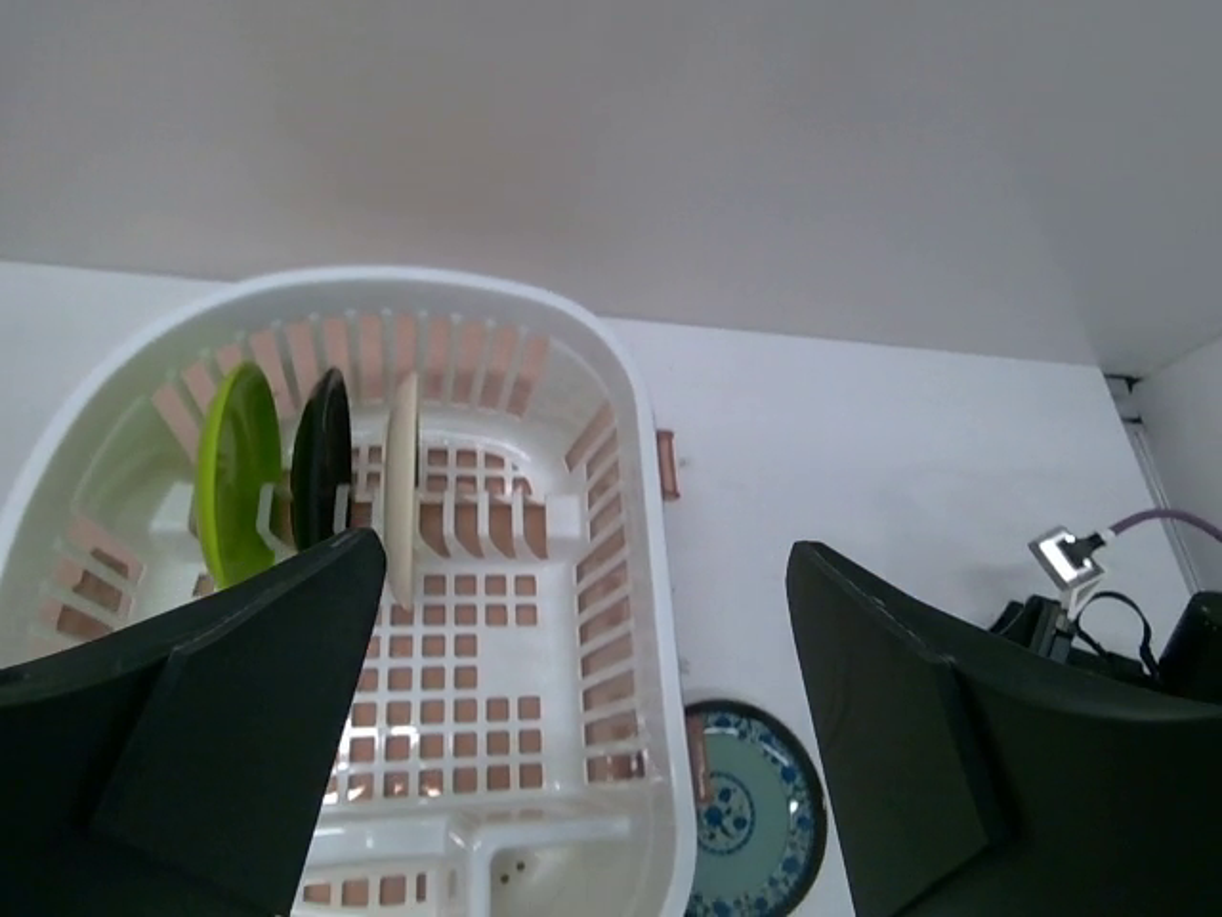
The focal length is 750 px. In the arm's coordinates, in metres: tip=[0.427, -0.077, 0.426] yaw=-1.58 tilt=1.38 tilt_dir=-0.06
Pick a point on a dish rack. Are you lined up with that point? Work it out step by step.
Dish rack: pixel (510, 778)
Spot straight below the gripper: (439, 763)
Error right in the picture: about 0.048 m
Error up in the picture: about -0.007 m
Picture right, in the arm's axes = (cos(yaw), sin(yaw)) = (cos(-1.58), sin(-1.58)) = (-0.009, -1.000)
Picture up, in the arm's axes = (-sin(yaw), cos(yaw)) = (1.000, -0.009)
Move = error right * picture right + error up * picture up = 0.048 * (-0.009, -1.000) + (-0.007) * (1.000, -0.009) = (-0.007, -0.048) m
Target = tip + move = (0.427, -0.077) + (-0.007, -0.048) = (0.420, -0.125) m
Distance to move = sqrt((-0.007)^2 + (-0.048)^2) = 0.049 m
Lined up (within 0.02 m)? 0.049 >= 0.02, so no
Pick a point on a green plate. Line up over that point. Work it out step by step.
Green plate: pixel (239, 444)
Spot straight below the gripper: (439, 763)
Error right in the picture: about -0.141 m
Error up in the picture: about 0.160 m
Picture right, in the arm's axes = (cos(yaw), sin(yaw)) = (cos(-1.58), sin(-1.58)) = (-0.009, -1.000)
Picture up, in the arm's axes = (-sin(yaw), cos(yaw)) = (1.000, -0.009)
Move = error right * picture right + error up * picture up = -0.141 * (-0.009, -1.000) + 0.160 * (1.000, -0.009) = (0.161, 0.140) m
Target = tip + move = (0.427, -0.077) + (0.161, 0.140) = (0.588, 0.063) m
Distance to move = sqrt(0.161^2 + 0.140^2) = 0.213 m
Already lined up (within 0.02 m)? 0.213 >= 0.02, so no
